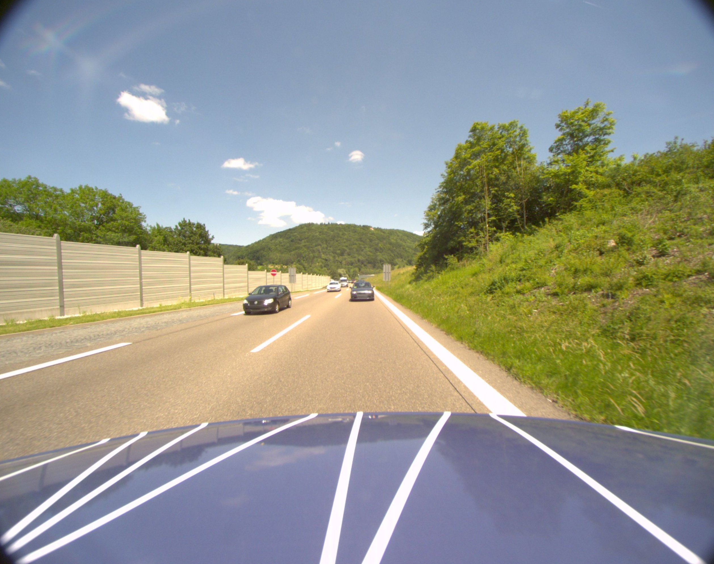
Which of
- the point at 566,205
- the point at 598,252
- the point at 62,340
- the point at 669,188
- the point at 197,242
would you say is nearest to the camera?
the point at 62,340

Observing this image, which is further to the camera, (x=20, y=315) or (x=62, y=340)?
(x=20, y=315)

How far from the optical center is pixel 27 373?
5.31 meters

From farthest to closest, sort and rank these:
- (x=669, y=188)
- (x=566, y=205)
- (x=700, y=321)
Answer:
(x=566, y=205) → (x=669, y=188) → (x=700, y=321)

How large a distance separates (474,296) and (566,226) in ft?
29.4

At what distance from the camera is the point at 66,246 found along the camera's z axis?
13520 mm

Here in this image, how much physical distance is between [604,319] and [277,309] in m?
12.5

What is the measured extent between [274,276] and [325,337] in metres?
29.1

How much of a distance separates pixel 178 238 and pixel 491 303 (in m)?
57.7

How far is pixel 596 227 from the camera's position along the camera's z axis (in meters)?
14.4

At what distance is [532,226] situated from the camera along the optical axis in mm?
24752

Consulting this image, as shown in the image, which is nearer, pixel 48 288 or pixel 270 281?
pixel 48 288

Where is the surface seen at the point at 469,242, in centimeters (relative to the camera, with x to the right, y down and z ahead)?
(1118, -386, 2554)

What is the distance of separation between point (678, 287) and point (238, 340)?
11441 mm

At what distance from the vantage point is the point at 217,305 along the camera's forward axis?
18.0 metres

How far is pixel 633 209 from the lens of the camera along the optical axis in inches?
608

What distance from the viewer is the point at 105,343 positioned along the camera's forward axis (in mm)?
7997

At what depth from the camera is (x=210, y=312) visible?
15415 millimetres

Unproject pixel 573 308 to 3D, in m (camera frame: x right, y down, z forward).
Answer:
(6.18, 0.77, 7.27)

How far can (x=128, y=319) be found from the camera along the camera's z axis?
12.2 m

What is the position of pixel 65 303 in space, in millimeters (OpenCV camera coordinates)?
(-15012, 1116, 13507)

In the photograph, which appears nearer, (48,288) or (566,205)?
(48,288)

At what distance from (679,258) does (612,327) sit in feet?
16.1
